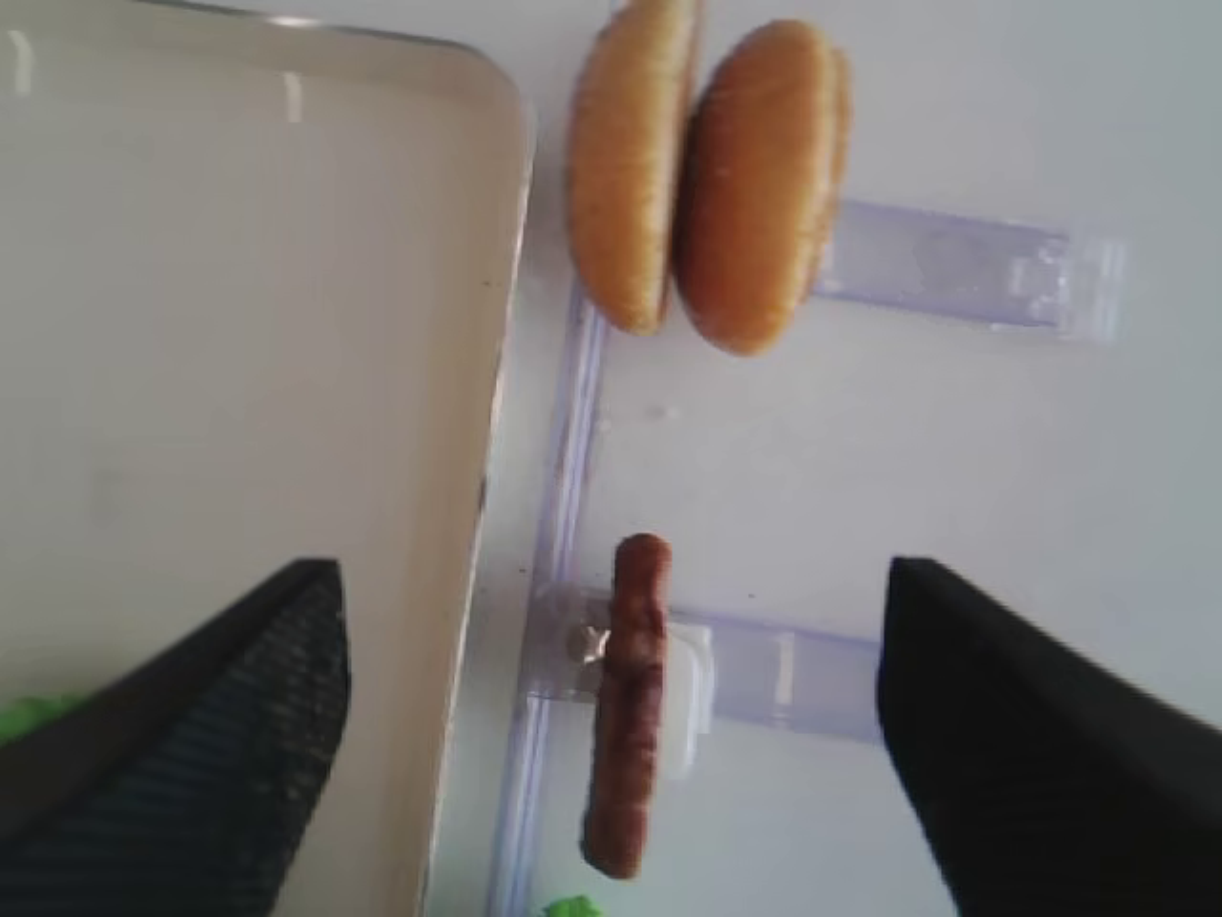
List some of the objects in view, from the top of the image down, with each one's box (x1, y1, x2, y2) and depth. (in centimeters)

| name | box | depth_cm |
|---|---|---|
| beige tray | [0, 0, 533, 915] | 31.9 |
| orange bread bun | [567, 0, 701, 334] | 21.7 |
| orange bread bun | [674, 21, 852, 355] | 22.6 |
| brown sausage | [580, 535, 672, 879] | 22.6 |

